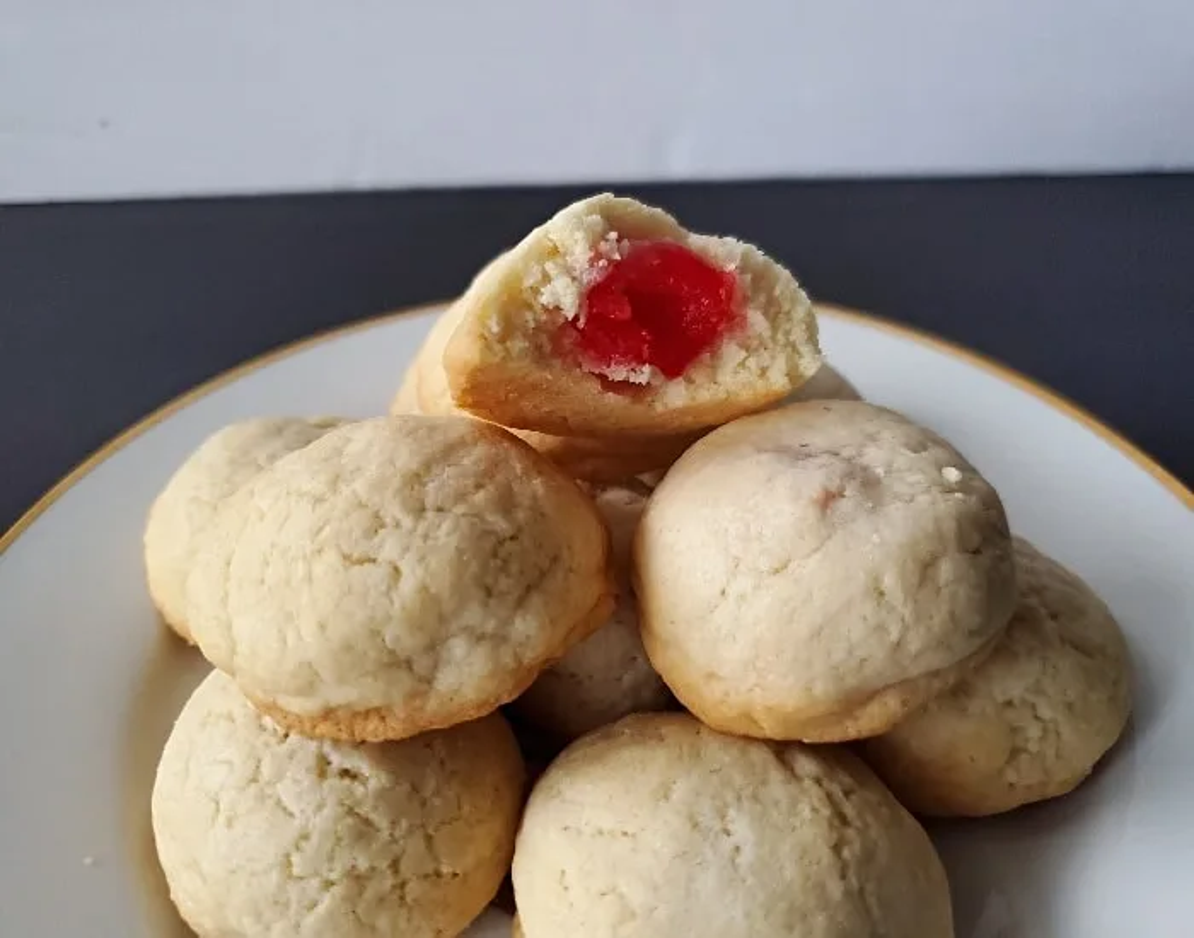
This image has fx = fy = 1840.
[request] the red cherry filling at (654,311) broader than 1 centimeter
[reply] Yes.
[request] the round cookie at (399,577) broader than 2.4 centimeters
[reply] Yes.
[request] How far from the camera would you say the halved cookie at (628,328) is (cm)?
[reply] 23.3 centimeters.
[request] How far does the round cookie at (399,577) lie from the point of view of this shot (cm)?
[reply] 21.1 centimeters.
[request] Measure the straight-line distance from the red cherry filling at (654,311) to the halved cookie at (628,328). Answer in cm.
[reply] 0.5 centimeters.
